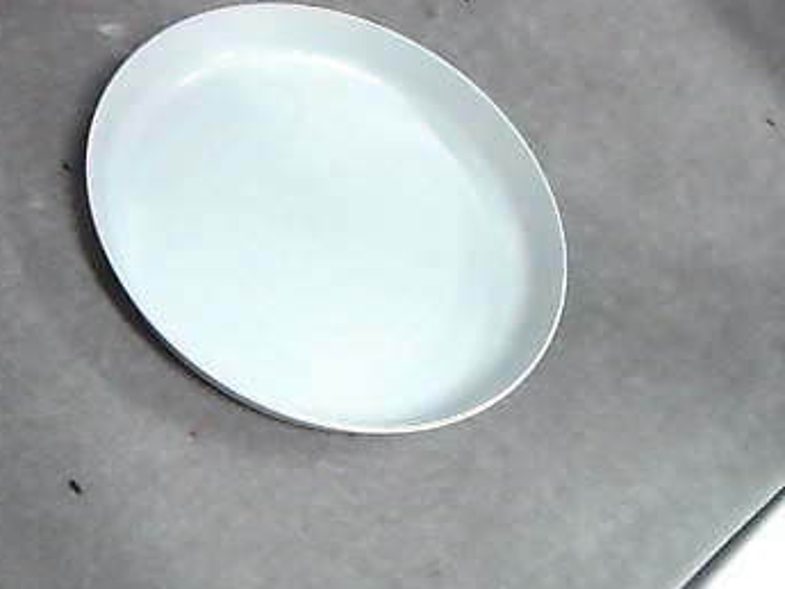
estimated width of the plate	19 cm
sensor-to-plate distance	40 cm
